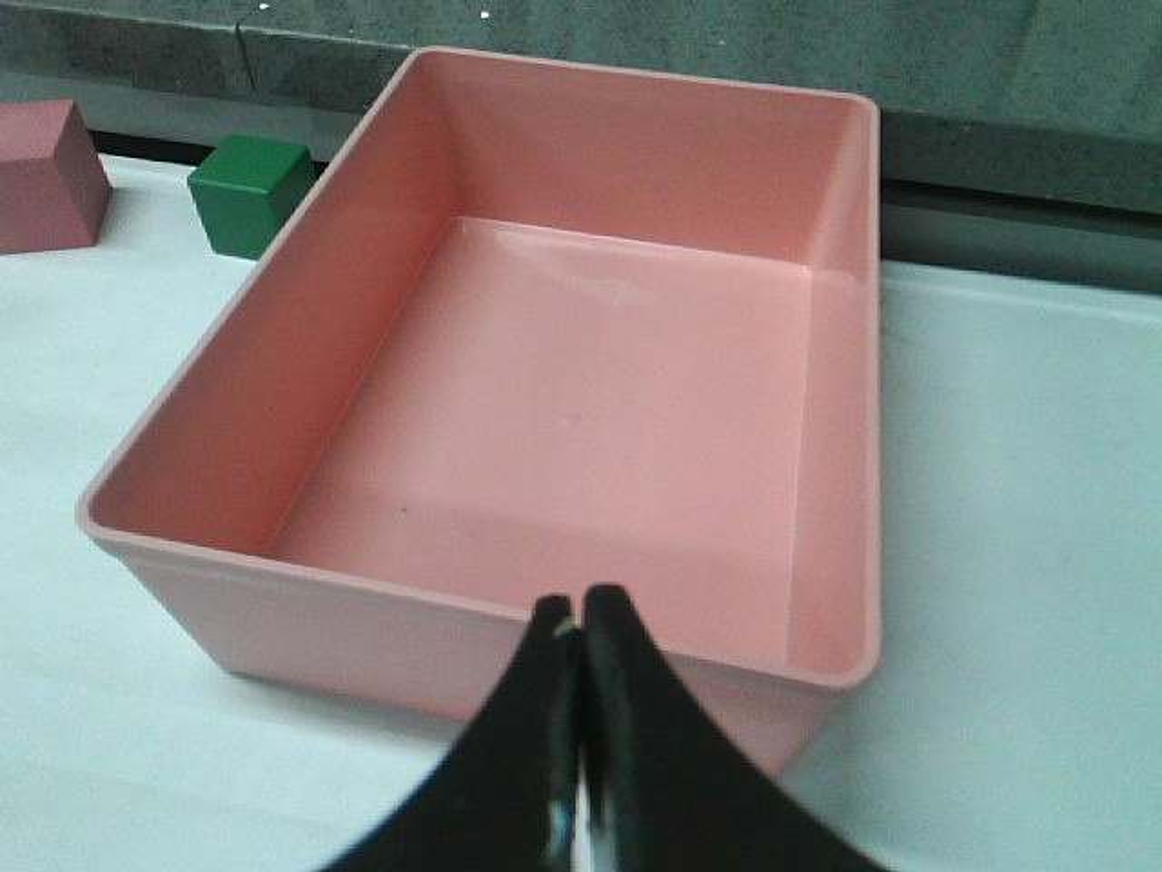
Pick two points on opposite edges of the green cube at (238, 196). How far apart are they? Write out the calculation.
Actual span: about 6.6 cm
Edge pixels: (208, 237), (279, 142)
Span in the image = sqrt((279 - 208)^2 + (237 - 142)^2) = 119 px
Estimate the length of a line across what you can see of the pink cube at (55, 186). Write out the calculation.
Actual span: about 8.1 cm
Edge pixels: (55, 100), (55, 247)
Span in the image = 247 - 100 = 147 px
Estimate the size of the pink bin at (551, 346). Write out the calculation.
Actual span: about 23.7 cm
Edge pixels: (188, 362), (875, 440)
Span in the image = sqrt((875 - 188)^2 + (440 - 362)^2) = 691 px
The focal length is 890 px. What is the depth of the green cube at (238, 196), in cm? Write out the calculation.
Distance = focal length * actual span / span in the image = 890 * 6.6 / 119 = 49.4 cm
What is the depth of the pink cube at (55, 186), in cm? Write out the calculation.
Distance = focal length * actual span / span in the image = 890 * 8.1 / 147 = 49.0 cm
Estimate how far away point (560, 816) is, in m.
0.068
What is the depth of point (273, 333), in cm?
35.9
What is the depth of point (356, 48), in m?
0.487
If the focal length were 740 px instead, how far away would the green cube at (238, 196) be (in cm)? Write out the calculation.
Distance = focal length * actual span / span in the image = 740 * 6.6 / 119 = 41.0 cm
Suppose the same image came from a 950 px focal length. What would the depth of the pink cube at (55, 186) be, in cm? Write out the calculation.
Distance = focal length * actual span / span in the image = 950 * 8.1 / 147 = 52.3 cm
